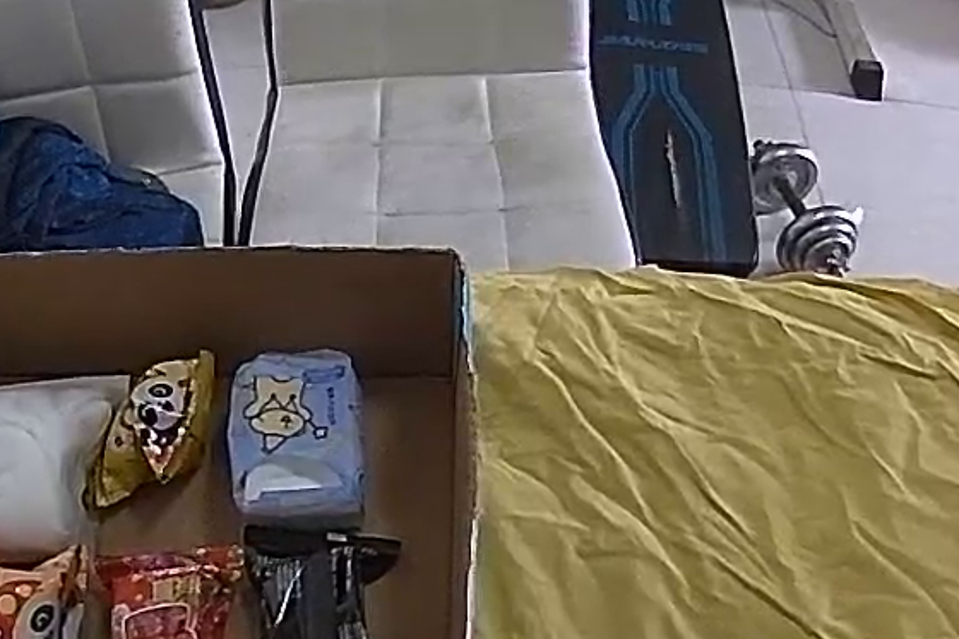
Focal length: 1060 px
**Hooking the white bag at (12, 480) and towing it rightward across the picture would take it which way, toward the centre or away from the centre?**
Toward the centre.

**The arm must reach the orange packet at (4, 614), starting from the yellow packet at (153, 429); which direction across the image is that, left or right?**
Left.

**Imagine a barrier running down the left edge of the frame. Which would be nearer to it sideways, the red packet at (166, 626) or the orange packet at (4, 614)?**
The orange packet.

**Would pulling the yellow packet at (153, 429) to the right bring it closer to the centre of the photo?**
Yes.

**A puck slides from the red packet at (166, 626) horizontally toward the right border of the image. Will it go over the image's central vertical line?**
Yes.

